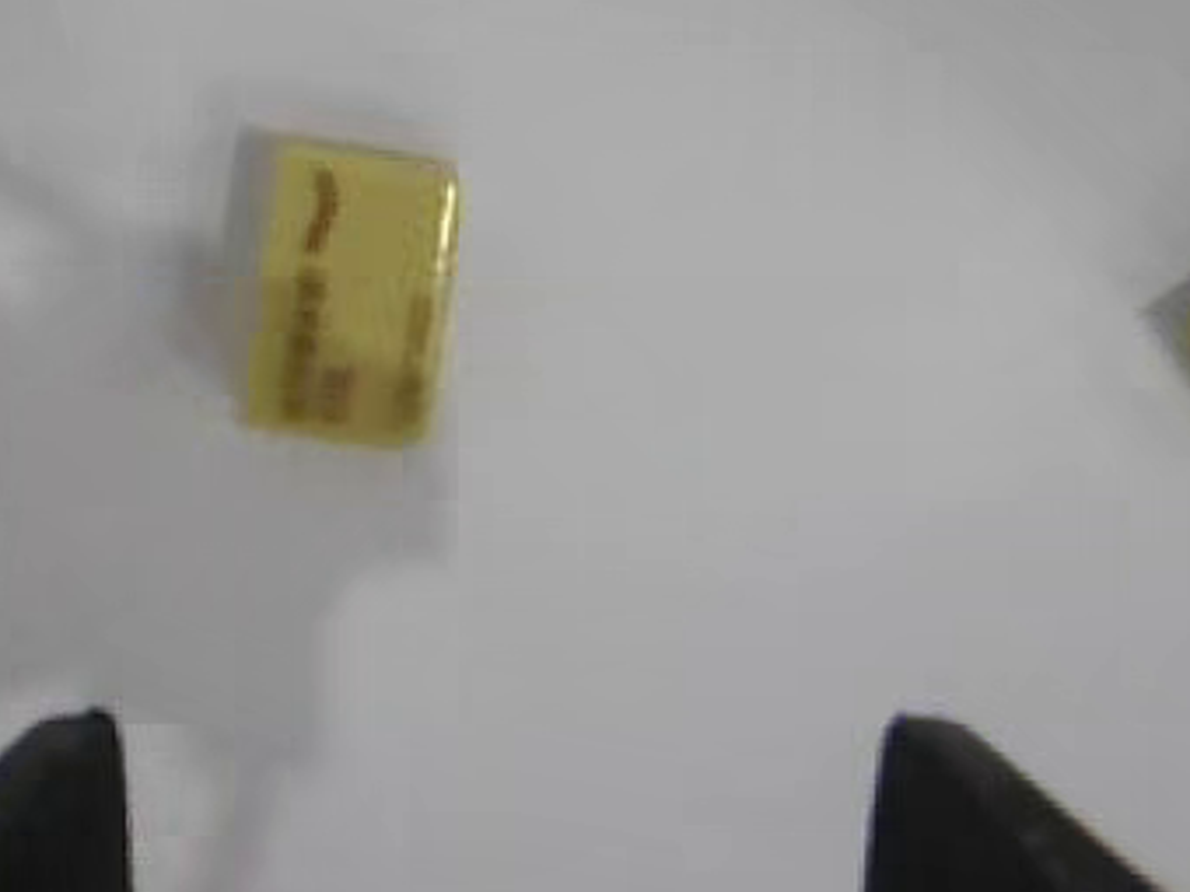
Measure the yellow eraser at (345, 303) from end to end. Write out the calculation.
Actual size ≈ 3.0 cm
Edge pixels: (331, 437), (363, 152)
Apparent size = √((363 - 331)² + (437 - 152)²) = 287 px
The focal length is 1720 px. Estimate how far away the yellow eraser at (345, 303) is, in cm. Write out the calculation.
Depth = focal length · actual size / apparent size = 1720 · 3.0 / 287 = 18.0 cm
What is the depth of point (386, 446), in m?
0.184
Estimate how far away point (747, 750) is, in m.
0.203
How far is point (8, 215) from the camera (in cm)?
18.9
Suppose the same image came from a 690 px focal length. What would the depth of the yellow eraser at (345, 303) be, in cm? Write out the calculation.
Depth = focal length · actual size / apparent size = 690 · 3.0 / 287 = 7.2 cm
